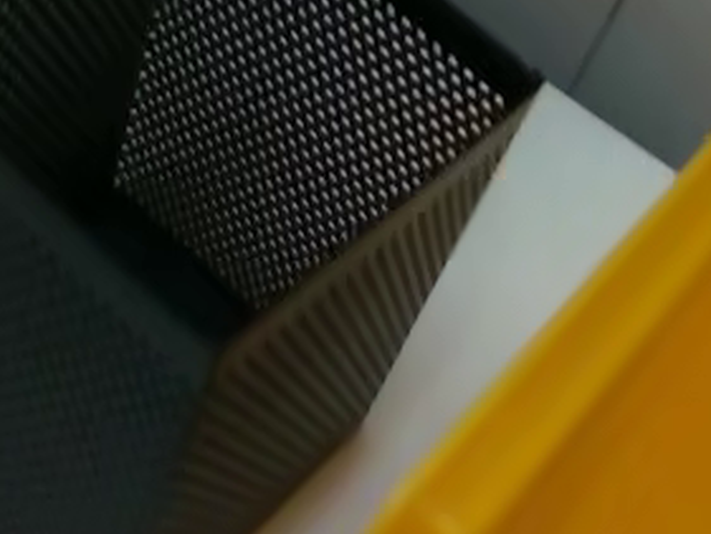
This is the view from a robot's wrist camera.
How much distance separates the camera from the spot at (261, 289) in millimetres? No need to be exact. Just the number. 306
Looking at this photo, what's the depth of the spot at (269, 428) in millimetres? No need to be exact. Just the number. 245
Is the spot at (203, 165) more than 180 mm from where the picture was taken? yes
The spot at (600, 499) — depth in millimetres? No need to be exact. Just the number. 310
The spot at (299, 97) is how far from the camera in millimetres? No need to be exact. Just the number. 264
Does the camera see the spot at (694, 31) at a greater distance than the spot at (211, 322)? yes
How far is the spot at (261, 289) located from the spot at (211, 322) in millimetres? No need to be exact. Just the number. 13
